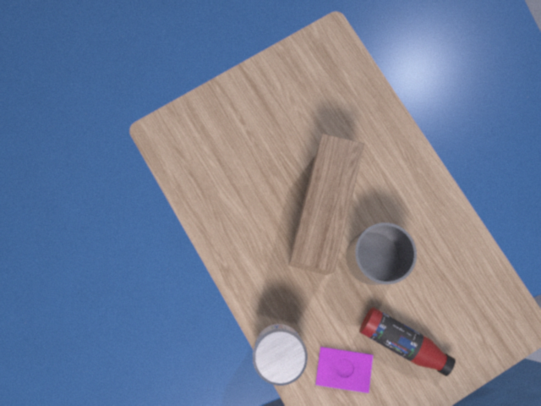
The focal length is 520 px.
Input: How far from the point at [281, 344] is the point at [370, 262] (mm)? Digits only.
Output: 211
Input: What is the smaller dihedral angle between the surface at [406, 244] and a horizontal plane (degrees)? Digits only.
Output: 90
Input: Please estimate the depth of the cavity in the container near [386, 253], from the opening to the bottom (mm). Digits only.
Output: 89
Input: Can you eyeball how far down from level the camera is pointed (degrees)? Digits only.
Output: 80
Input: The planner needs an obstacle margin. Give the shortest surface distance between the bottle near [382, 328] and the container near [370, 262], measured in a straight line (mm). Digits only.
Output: 33
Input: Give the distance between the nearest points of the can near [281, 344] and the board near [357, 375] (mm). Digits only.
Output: 25
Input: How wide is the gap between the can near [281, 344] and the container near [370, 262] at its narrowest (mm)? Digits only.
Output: 124
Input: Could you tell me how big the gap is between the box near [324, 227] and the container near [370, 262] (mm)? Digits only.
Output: 23
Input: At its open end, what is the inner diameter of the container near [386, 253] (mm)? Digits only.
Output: 79
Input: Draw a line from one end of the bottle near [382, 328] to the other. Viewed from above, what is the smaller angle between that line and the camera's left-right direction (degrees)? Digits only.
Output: 29
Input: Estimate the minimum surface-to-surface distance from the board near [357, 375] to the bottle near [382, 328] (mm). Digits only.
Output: 21
